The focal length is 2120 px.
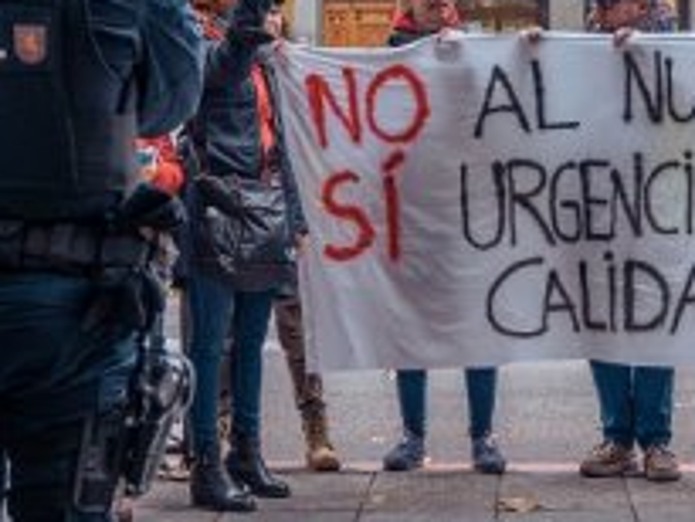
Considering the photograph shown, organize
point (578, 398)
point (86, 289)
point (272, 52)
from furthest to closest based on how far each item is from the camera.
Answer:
point (578, 398), point (272, 52), point (86, 289)

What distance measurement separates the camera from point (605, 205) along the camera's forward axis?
28.3 feet

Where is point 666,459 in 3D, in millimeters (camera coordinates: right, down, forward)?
(1295, 809, 8570)

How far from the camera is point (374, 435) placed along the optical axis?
33.3 feet

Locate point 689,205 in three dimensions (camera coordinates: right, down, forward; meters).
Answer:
(1.40, -0.23, 8.62)

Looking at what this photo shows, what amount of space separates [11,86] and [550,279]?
4426mm

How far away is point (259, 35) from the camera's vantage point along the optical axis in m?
7.75

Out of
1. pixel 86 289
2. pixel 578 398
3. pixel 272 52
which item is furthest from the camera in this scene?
pixel 578 398

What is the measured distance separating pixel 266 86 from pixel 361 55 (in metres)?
0.45

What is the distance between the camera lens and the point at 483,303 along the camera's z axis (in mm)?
8610

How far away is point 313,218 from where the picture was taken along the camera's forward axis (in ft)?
28.7

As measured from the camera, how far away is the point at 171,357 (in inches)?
184

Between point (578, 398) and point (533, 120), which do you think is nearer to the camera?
point (533, 120)

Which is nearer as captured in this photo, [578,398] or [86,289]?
[86,289]

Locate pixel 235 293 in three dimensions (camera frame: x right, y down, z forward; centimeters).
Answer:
(-43, 12, 833)

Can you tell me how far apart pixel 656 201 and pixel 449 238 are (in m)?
0.86

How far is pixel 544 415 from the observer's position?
34.4 feet

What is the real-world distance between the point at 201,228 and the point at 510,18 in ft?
108

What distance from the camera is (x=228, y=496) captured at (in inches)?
321

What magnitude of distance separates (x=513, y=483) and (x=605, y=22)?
6.47 feet

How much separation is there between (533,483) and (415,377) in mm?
713

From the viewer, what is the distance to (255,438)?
8415mm
